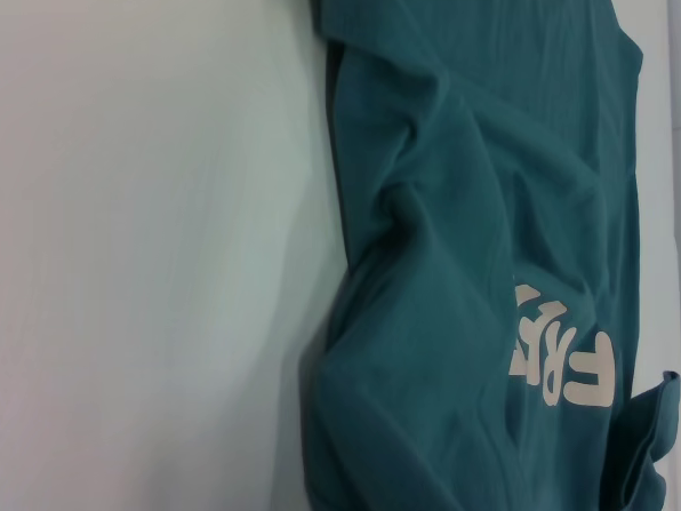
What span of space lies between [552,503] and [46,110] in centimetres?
34.3

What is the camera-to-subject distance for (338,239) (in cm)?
23.9

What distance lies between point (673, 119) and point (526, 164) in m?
0.774

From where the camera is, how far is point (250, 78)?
0.674ft

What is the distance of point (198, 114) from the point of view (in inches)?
7.30

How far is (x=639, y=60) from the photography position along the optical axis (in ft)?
2.391

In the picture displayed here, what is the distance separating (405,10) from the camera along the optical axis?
0.728 ft

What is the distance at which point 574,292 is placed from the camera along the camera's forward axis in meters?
0.390

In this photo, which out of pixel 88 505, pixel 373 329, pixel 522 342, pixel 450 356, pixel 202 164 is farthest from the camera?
pixel 522 342

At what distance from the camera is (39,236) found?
0.468ft

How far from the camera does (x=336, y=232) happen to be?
0.781 feet

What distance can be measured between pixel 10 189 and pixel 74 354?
1.43 inches

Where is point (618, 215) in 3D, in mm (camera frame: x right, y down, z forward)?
(244, -35, 616)

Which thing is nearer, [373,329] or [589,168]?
[373,329]

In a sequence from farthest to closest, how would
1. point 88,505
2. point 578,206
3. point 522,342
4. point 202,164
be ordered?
point 578,206
point 522,342
point 202,164
point 88,505

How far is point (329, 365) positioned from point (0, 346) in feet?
0.310

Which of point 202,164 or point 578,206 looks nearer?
point 202,164

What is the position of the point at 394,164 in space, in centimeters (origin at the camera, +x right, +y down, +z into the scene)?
(1.8, -3.1, 23.5)

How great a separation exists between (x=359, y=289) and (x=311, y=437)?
0.051 metres

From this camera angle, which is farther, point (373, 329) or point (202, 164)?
point (373, 329)

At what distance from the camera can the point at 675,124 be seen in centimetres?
104.0

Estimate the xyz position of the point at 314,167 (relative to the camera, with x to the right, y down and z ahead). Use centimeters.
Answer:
(-0.9, -2.9, 23.1)
